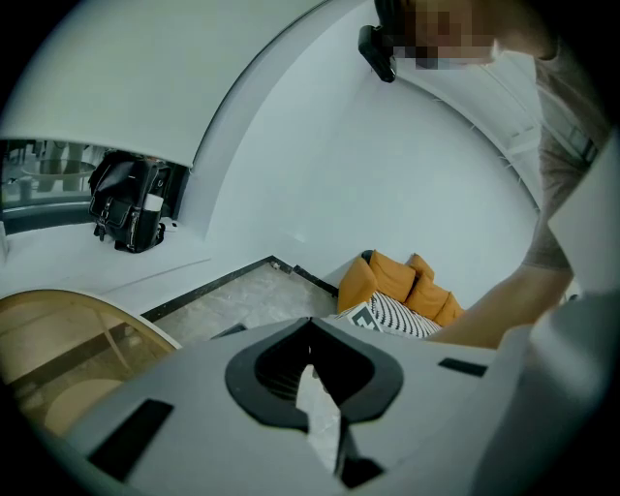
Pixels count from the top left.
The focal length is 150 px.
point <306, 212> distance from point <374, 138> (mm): 1036
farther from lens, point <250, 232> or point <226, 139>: point <250, 232>
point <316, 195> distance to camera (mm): 1406
